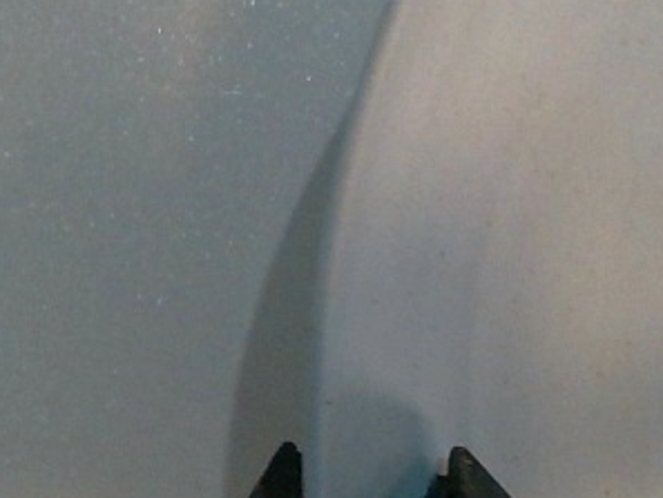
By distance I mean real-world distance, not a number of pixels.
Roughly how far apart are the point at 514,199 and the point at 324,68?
0.086 ft

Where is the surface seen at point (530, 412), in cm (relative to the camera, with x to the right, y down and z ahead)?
(2.3, 1.9, 10.2)

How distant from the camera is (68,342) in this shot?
102 millimetres

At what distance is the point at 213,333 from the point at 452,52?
1.63 inches

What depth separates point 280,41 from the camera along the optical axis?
10.3cm

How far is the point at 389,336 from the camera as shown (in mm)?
98

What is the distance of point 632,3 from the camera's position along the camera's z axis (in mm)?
100

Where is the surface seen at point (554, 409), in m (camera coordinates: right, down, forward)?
(0.025, 0.018, 0.102)

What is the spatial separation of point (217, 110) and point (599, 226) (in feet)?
0.15

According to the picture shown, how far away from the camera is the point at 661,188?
0.10 m

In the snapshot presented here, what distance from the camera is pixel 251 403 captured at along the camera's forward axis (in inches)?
4.11

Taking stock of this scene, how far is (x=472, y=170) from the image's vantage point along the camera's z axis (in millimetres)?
99

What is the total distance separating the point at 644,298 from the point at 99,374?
63 mm

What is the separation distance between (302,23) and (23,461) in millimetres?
60

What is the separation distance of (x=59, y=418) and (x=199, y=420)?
0.02 meters

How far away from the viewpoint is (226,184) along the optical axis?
0.338ft

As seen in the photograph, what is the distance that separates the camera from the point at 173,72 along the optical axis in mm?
102

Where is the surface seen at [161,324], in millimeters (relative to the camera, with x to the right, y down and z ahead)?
(-20, 9, 103)
